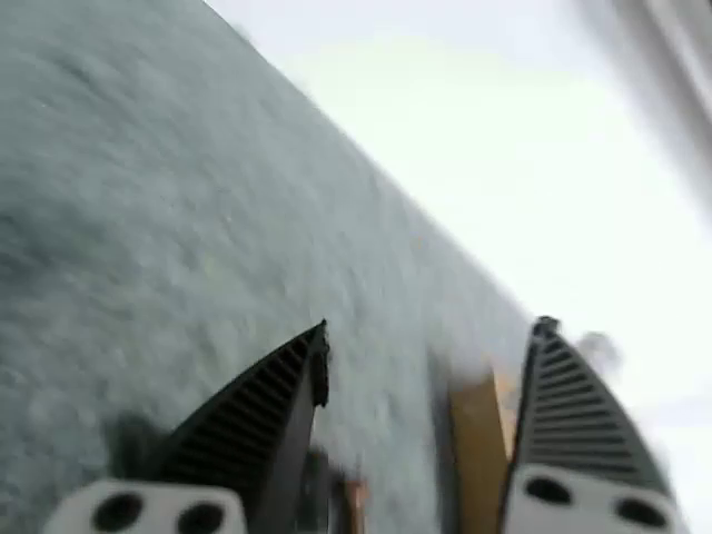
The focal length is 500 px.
Input: how far away is the surface at (275, 404) from the camera in this shot
Use meters.
Output: 0.102 m.
Input: how far away is the surface at (516, 253) from the camera in this shot
Use meters.
Output: 0.532 m.
Input: how far away is the surface at (580, 448) from the camera in this shot
Use meters.
Output: 0.080 m.
Input: how far away is the surface at (418, 497) from the camera in this shot
Use meters.
Output: 0.267 m.
Input: how far away is the surface at (53, 276) from the camera in this shot
Use meters.
Output: 0.188 m.
Input: how far away is the surface at (124, 323) from the camera in this shot
Use meters.
Output: 0.198 m.
Input: the camera and the surface at (159, 168) less than 0.5 m apart?
Output: Yes.
Input: Please give distance of the surface at (580, 448) from the surface at (516, 253). Use meters.
Output: 0.473 m.
